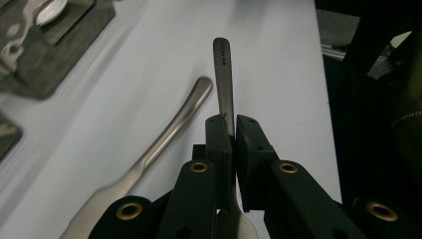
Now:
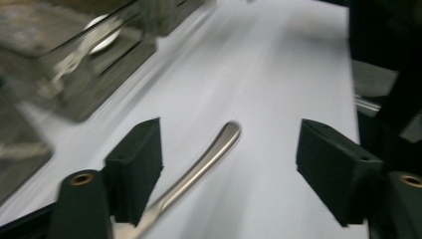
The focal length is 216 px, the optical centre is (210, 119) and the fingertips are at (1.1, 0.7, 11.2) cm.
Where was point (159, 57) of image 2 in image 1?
[119, 22]
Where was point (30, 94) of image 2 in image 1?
out of view
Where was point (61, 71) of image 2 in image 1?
[7, 45]
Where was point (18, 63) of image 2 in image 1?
out of view
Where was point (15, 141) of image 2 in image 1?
out of view
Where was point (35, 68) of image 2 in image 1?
out of view
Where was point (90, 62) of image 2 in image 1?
[42, 35]
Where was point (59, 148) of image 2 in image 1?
[28, 126]
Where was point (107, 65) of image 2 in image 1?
[62, 34]
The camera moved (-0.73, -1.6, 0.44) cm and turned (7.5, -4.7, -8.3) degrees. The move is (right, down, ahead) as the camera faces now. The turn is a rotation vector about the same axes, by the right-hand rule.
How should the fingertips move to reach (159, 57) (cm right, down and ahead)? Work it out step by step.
Match in image 1: (119, 22)
Lens distortion: small, but the point shifts too little to triangulate reliably
Depth ≈ 28.3 cm
Right of the camera = (x - centre x) * depth / focal length = (159 - 210) * 28.3 / 216 = -6.7 cm
Down from the camera = (y - centre y) * depth / focal length = (57 - 119) * 28.3 / 216 = -8.1 cm
From the fingertips = (right, down, depth) - fingertips = (-6.7, -8.1, 28.3) - (1.1, 0.7, 11.2) = (-7.8, -8.8, 17.1) cm
Between the fingers? no
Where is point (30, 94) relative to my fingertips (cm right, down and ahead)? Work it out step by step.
Match in image 1: out of view, so can't triangulate
Depth ≈ 18.8 cm
Right of the camera = (x - centre x) * depth / focal length = (30 - 210) * 18.8 / 216 = -15.7 cm
Down from the camera = (y - centre y) * depth / focal length = (94 - 119) * 18.8 / 216 = -2.2 cm
From the fingertips = (right, down, depth) - fingertips = (-15.7, -2.2, 18.8) - (1.1, 0.7, 11.2) = (-16.8, -2.9, 7.6) cm
Between the fingers? no
